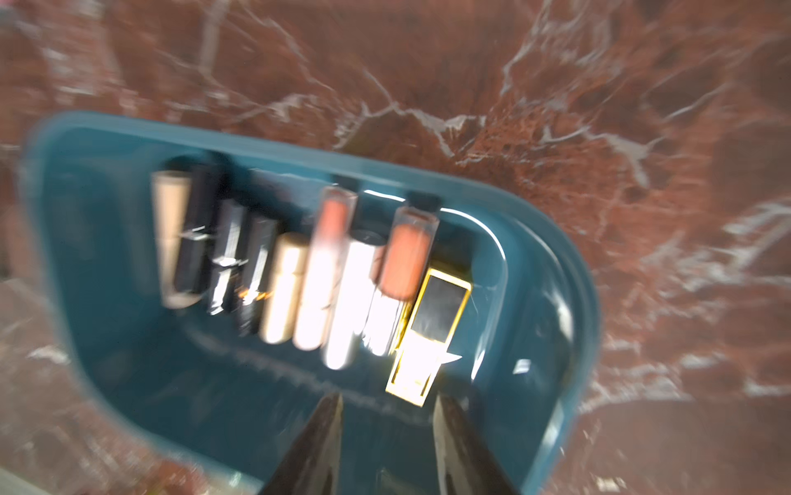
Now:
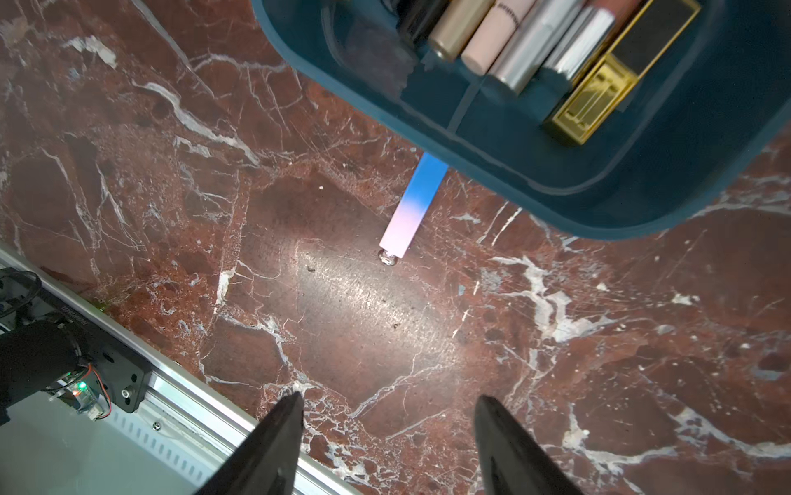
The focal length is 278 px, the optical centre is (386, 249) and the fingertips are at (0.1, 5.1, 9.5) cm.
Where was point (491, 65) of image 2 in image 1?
[321, 342]
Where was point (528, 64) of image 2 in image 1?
[350, 337]
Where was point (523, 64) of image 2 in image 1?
[343, 341]
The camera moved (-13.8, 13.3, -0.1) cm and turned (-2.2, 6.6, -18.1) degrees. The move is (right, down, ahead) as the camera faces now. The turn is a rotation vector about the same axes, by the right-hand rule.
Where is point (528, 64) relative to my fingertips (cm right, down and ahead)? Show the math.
In image 1: (350, 337)
Lens distortion: small
Corrected for the turn = (350, 337) rotated by (2.2, -6.6, 18.1) degrees = (293, 307)
Parallax in y = 307 - 64 = 243 px
Pixels from centre = 307 - 249 = 58 px
Depth = (focal length × move down - pixels from centre × move ahead) / parallax = (278 × 13.3 - 58 × (-0.1)) / 243 = (3697.4 - (-5.8)) / 243 = 3703.2 / 243 = 15.2 cm
Right of the camera ≈ 7.7 cm
Down from the camera ≈ -9.4 cm
From the fingertips = (right, down, depth) - fingertips = (7.7, -9.4, 15.2) - (0.1, 5.1, 9.5) = (7.6, -14.5, 5.7) cm
Between the fingers? no
